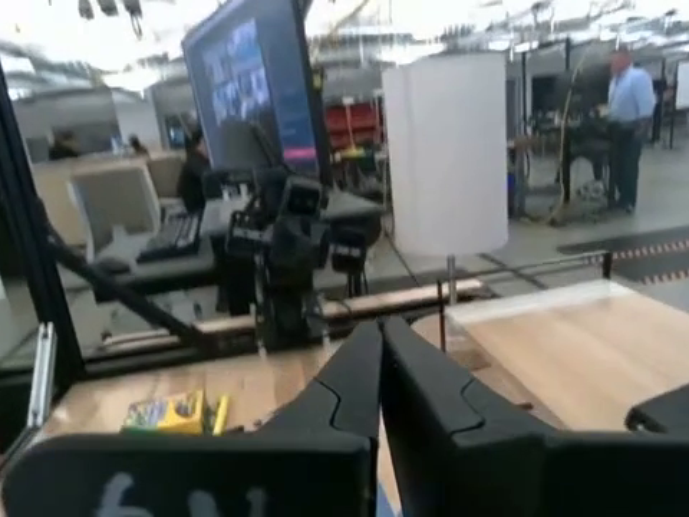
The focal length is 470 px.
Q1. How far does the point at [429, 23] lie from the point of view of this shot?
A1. 13.9 feet from the camera.

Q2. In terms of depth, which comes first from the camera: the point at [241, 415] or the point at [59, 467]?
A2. The point at [59, 467] is closer.

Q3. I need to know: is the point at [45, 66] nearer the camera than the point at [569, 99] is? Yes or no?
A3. yes

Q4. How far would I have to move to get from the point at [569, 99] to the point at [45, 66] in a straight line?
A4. Looks like 15.2 feet.

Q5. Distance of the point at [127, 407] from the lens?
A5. Roughly 2.1 feet.

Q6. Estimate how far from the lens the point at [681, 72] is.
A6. I'd estimate 15.5 feet.

